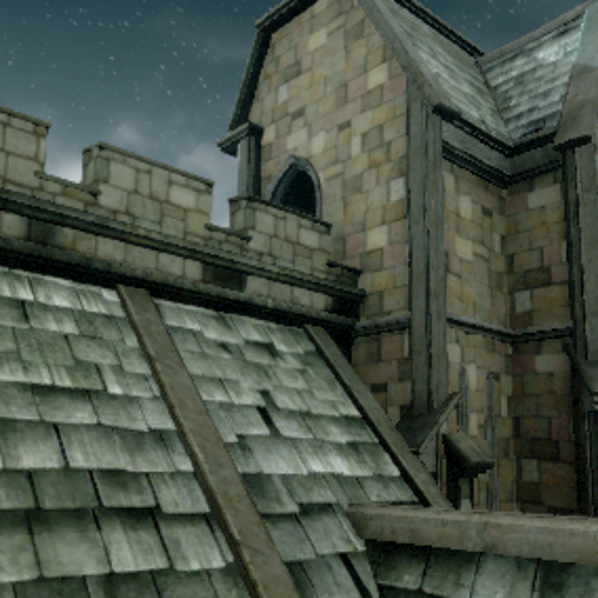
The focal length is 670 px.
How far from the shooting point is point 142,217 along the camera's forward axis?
1101 centimetres

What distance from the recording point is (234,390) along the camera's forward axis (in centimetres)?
1021

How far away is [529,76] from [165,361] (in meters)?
12.1

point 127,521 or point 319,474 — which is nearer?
point 127,521

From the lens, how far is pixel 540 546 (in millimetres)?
7204

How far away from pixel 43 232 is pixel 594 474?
1052 centimetres

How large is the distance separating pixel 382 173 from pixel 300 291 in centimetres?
335

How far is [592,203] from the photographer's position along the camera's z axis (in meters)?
14.1

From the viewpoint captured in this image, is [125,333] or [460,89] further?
[460,89]

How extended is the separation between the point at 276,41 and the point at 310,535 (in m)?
13.9

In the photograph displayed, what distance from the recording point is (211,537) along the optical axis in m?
7.46

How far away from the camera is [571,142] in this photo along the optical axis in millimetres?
14350

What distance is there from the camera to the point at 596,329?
44.3 ft

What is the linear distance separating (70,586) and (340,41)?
13923 millimetres

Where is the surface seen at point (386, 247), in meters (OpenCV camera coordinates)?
(1.76, -1.01, 14.20)

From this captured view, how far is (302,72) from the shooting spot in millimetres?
17291

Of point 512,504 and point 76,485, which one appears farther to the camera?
point 512,504

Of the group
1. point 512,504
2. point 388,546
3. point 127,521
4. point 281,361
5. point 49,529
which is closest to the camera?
point 49,529

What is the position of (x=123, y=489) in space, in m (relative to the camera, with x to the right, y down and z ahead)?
(-1.99, 2.15, 7.30)

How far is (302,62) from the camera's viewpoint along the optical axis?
57.0ft

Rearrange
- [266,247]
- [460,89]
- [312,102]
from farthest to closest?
[312,102] → [460,89] → [266,247]

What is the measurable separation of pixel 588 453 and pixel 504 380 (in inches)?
91.8

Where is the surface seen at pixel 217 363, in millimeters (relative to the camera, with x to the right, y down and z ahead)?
(-1309, 1042, 10584)
